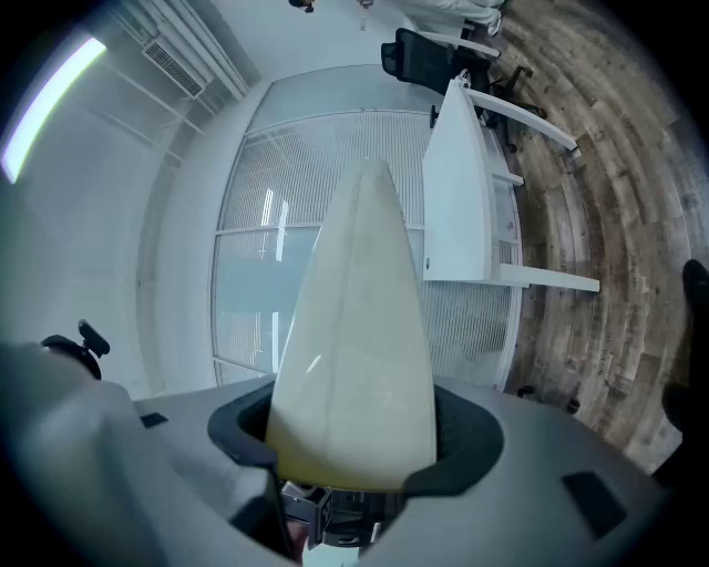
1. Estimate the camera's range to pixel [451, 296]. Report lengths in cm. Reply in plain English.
About 90 centimeters from the camera.
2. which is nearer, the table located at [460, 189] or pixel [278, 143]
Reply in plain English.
the table located at [460, 189]
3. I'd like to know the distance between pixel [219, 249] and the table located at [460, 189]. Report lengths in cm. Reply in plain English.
Roughly 156 centimeters in a straight line.
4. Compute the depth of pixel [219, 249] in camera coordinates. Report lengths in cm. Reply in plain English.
111 centimeters from the camera.
